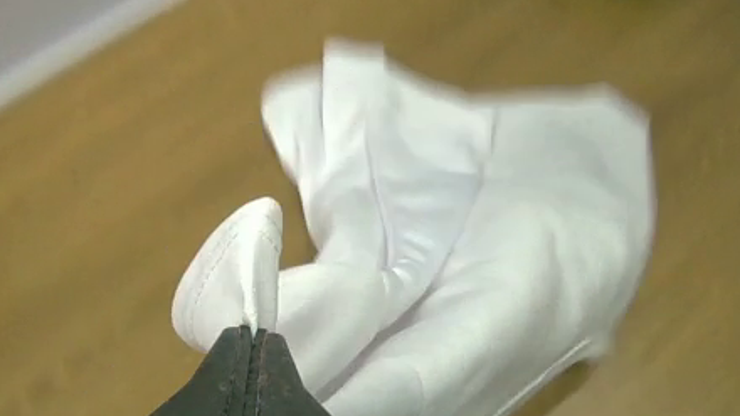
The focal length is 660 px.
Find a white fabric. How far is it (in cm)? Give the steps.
Location: (483, 226)
Opposite edges: (298, 186), (614, 326)
Size in the image = √((614 − 298)² + (326 − 186)²) = 346 px
Real size ≈ 26.7 cm
Depth = focal length × real size ÷ size in the image = 660 × 26.7 ÷ 346 = 50.9 cm
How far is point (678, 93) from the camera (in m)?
0.578
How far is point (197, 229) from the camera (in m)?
0.567
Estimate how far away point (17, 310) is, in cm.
55.0
